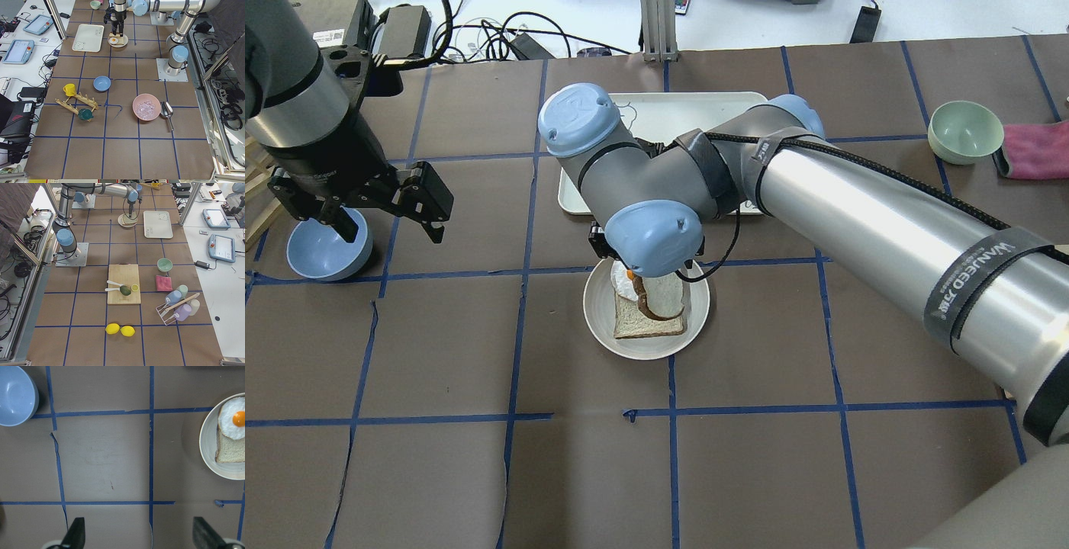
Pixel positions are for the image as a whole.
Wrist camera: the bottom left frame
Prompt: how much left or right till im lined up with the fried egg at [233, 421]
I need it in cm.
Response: 23.2 cm to the right

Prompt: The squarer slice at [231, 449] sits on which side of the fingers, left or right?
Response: right

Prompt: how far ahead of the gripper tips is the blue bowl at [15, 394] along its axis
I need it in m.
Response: 0.294 m

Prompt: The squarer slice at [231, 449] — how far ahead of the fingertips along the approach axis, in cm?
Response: 26.4 cm

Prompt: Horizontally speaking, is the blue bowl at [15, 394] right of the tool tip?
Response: no

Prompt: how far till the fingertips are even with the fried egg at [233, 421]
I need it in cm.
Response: 24.4 cm

